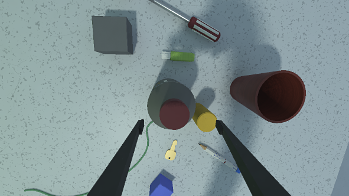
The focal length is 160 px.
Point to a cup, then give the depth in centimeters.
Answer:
(272,95), 26.2 centimeters

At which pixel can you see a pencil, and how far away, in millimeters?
(220, 158), 317 millimeters

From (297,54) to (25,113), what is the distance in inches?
19.73

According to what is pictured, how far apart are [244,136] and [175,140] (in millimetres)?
139

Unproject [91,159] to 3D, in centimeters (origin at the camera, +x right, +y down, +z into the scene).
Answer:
(-15.5, 11.6, 30.4)

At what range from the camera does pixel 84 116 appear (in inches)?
11.42

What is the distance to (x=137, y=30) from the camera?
27.4 centimetres

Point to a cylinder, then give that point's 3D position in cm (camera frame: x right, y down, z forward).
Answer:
(204, 118), at (4.4, 3.0, 23.5)

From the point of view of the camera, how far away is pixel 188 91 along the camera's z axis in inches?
7.73

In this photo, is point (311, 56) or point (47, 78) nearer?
point (47, 78)

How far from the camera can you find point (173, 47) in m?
0.284

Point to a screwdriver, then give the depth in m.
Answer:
(191,22), 0.263 m

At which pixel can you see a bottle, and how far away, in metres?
(173, 107), 0.159 metres

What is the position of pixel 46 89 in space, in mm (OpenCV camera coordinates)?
(-218, -14, 277)

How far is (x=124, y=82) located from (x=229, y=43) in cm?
20.0

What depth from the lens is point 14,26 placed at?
258 millimetres

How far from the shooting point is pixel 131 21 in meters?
0.271

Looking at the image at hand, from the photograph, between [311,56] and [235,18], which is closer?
[235,18]

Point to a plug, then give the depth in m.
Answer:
(178, 56), 0.273 m

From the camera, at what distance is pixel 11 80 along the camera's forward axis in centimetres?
27.0

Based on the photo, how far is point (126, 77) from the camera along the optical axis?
28.5 cm

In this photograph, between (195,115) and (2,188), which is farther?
(2,188)

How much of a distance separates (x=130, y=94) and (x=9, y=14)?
0.220 metres
